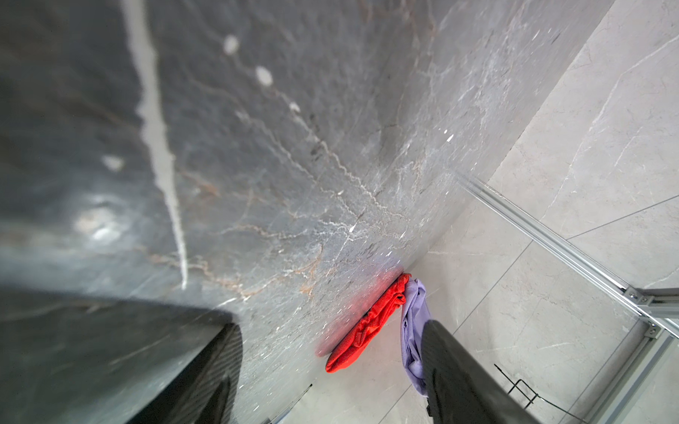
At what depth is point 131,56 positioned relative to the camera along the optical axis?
2.8cm

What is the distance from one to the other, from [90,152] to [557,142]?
64.8 cm

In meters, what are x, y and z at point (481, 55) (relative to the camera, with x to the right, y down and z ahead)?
(0.059, -0.061, 0.102)

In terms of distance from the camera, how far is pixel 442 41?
74 millimetres

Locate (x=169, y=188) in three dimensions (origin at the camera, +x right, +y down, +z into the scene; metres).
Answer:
(-0.030, -0.004, 0.043)

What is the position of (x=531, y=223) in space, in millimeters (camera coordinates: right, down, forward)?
(533, 27, 718)

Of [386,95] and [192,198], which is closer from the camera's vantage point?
[192,198]

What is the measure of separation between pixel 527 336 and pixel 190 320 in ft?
2.751

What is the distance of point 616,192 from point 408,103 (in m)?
0.618

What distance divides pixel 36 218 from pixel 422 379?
1.920ft

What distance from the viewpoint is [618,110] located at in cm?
37.4

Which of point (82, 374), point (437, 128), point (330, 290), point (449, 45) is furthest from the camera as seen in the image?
point (330, 290)

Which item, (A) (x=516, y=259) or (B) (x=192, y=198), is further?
(A) (x=516, y=259)

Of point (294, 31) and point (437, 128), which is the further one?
point (437, 128)

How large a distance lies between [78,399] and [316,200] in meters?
0.074

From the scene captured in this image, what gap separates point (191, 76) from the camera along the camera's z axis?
1.34 inches

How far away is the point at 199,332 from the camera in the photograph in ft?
0.268

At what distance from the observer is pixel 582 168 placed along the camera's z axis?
48.5cm

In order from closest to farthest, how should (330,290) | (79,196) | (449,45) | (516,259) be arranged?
(79,196)
(449,45)
(330,290)
(516,259)

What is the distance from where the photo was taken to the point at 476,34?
88 millimetres

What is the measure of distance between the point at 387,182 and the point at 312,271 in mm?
53

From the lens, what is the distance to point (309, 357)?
320 millimetres

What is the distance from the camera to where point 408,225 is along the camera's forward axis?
0.729ft
